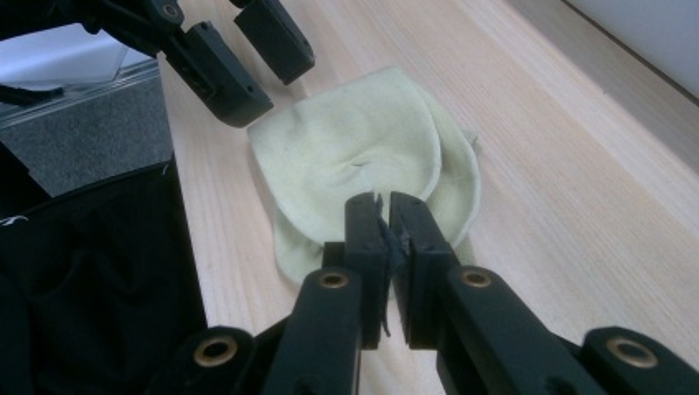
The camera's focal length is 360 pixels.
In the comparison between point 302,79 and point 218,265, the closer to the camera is point 218,265.
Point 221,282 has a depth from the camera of 147 mm.
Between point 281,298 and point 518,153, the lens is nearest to point 281,298.
